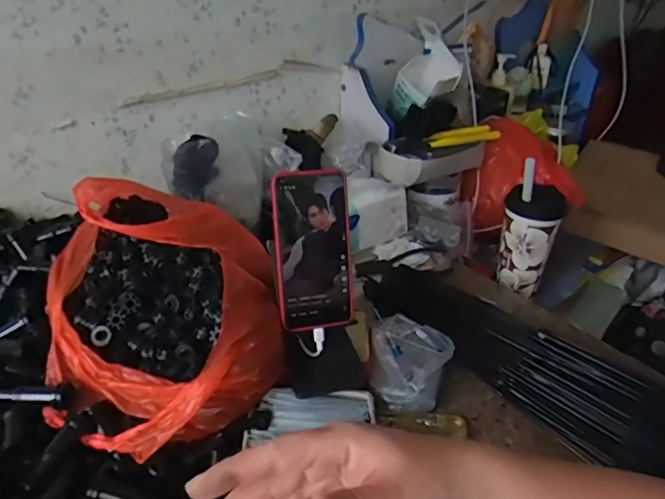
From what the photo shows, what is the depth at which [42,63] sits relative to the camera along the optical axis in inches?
26.15

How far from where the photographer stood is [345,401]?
1.866ft

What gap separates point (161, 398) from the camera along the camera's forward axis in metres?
0.49

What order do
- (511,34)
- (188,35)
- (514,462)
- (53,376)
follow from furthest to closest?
(511,34) → (188,35) → (53,376) → (514,462)

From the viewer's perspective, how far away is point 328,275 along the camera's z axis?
0.56m

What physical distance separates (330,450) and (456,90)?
829 millimetres

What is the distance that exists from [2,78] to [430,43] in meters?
0.68

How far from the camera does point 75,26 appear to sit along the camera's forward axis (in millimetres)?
667

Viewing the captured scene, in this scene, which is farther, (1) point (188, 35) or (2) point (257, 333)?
(1) point (188, 35)

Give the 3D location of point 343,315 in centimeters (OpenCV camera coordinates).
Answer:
(1.2, 7.1, 57.4)

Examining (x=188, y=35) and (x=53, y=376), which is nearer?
(x=53, y=376)

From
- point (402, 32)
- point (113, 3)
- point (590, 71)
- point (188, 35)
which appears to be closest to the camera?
point (113, 3)

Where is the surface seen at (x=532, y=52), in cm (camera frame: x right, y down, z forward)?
(45.6, -44.9, 119.0)

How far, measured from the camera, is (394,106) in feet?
3.22

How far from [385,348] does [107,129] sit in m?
0.48

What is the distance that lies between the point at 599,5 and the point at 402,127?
518 millimetres

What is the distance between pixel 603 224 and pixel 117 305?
82.1cm

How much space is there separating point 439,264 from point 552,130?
0.46 meters

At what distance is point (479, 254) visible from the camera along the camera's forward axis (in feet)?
3.28

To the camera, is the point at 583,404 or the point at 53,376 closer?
the point at 53,376

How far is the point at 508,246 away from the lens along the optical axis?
797 millimetres

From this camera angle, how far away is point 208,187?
731mm

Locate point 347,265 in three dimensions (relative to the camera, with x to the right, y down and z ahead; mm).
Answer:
(16, 18, 568)
